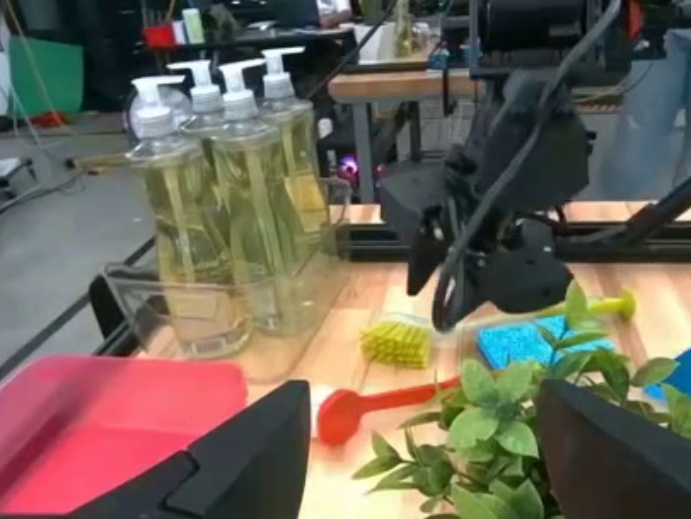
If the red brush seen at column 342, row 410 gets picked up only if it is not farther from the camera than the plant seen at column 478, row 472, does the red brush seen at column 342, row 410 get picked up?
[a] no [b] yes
[a]
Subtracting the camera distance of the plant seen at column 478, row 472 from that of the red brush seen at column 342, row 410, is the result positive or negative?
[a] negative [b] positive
[b]
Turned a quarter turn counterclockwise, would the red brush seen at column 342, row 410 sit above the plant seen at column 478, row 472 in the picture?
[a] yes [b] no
[b]
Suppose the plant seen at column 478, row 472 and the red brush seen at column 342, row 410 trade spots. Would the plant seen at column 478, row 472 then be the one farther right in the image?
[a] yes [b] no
[b]
